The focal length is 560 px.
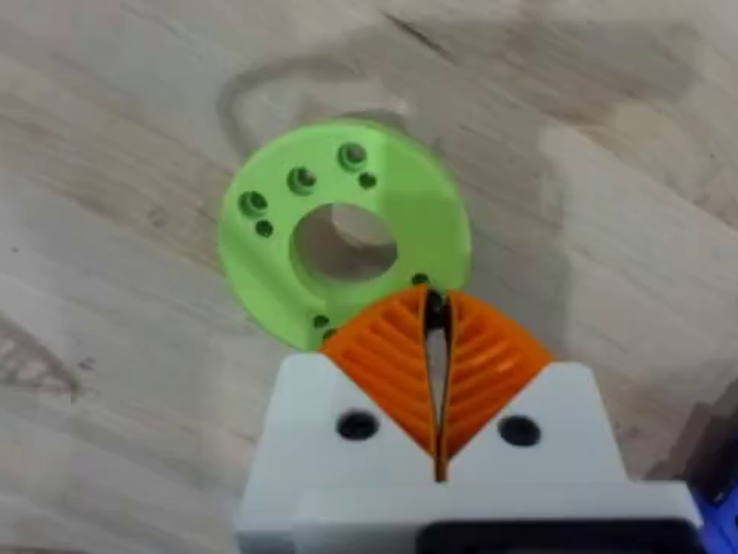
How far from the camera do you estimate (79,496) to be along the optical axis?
0.315 m

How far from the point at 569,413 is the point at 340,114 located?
0.602ft

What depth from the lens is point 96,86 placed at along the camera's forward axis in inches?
9.99

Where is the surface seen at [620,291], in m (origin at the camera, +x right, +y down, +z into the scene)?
(0.126, 0.007, 0.272)

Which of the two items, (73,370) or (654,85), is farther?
(73,370)

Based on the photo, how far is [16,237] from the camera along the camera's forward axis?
274 millimetres

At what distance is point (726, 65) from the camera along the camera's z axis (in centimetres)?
24.7

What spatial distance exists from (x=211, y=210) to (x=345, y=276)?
0.069m

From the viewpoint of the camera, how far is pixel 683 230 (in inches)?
10.32

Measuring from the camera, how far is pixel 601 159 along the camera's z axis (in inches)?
10.07

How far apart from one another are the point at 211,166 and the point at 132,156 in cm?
3.4

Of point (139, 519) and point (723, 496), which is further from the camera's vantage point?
point (139, 519)

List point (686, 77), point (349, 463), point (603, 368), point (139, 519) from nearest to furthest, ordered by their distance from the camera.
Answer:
point (349, 463), point (686, 77), point (603, 368), point (139, 519)

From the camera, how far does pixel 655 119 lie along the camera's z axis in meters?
0.250

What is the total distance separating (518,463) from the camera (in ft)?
0.336

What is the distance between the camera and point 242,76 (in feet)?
0.827

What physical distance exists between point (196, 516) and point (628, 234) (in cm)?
27.4

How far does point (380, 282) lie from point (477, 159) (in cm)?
8.2

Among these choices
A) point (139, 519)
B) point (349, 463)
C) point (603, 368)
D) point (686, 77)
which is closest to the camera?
point (349, 463)

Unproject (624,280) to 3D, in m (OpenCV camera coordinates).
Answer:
(0.128, 0.002, 0.270)

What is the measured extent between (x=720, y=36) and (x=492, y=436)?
0.240 meters

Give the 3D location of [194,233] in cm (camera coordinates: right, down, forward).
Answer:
(-8.1, -2.1, 27.1)

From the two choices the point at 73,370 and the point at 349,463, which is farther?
the point at 73,370
